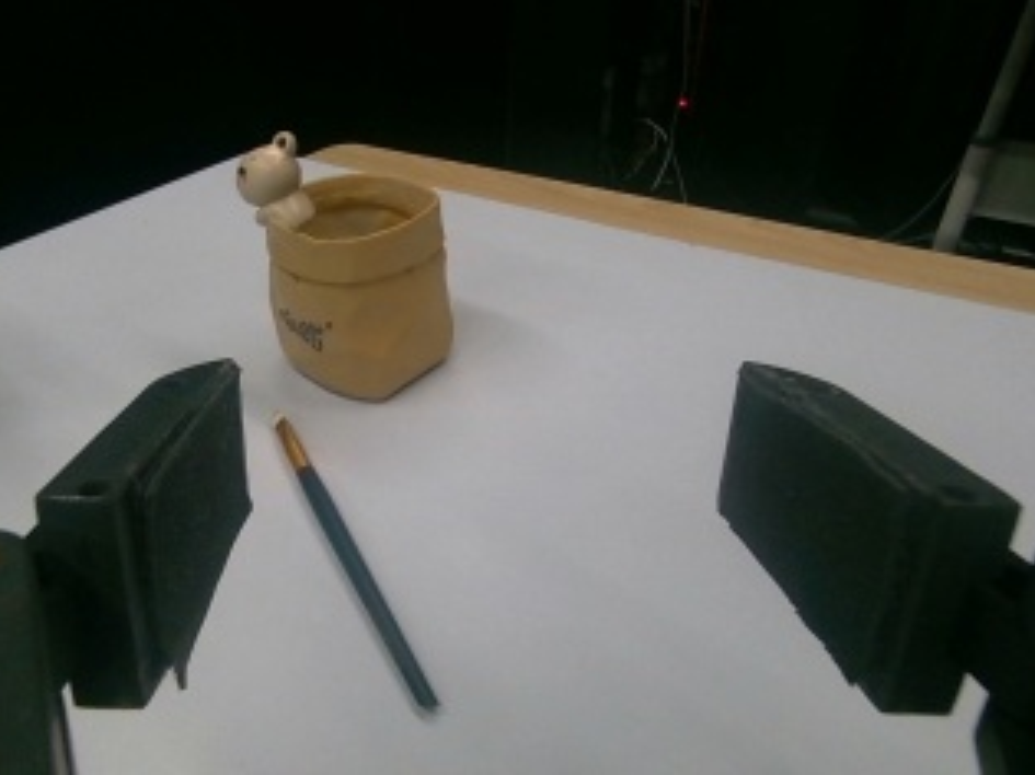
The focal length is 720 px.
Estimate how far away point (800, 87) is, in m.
1.448
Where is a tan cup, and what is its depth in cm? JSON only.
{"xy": [359, 274], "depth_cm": 27.6}
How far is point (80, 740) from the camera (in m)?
0.196
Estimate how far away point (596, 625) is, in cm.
21.0
